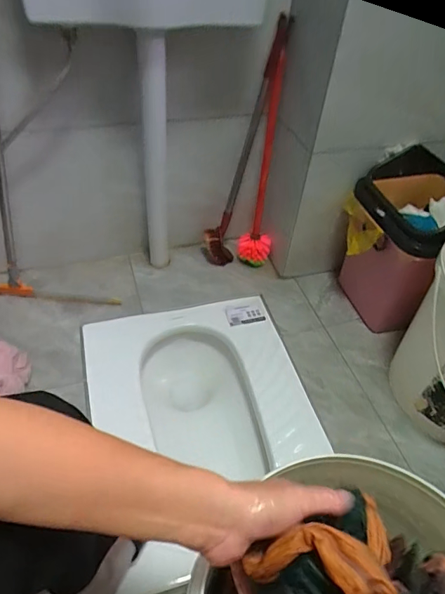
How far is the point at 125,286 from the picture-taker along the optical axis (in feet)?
3.409

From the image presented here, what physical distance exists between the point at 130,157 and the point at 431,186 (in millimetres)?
659

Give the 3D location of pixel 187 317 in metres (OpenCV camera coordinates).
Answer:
(-0.084, 0.047, 1.000)

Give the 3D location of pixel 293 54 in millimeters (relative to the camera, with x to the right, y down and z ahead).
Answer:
(145, -499, 870)

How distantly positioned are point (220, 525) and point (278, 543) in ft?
0.172

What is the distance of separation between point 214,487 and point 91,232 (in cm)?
88.5

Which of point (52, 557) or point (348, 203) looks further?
point (348, 203)

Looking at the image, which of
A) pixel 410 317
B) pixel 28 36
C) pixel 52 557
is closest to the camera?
pixel 52 557

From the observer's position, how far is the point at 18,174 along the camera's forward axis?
2.998 ft

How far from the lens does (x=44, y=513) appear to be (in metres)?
0.280

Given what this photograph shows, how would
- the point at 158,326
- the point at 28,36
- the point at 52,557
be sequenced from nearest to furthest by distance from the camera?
the point at 52,557 < the point at 28,36 < the point at 158,326

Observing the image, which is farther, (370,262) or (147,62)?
(370,262)

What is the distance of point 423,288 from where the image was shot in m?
0.792

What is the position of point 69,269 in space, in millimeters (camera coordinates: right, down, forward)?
(-385, -70, 1067)

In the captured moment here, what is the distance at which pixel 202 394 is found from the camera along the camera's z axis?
3.368 ft

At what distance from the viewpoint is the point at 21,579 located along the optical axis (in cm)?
39.0

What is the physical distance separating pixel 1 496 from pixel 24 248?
34.86 inches

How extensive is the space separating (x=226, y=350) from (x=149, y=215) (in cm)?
38.5

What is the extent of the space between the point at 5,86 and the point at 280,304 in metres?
0.716

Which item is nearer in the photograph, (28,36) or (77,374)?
(28,36)

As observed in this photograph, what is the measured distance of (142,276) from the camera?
107.8cm

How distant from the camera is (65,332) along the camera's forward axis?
92.9 centimetres

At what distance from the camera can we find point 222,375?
1.010 metres
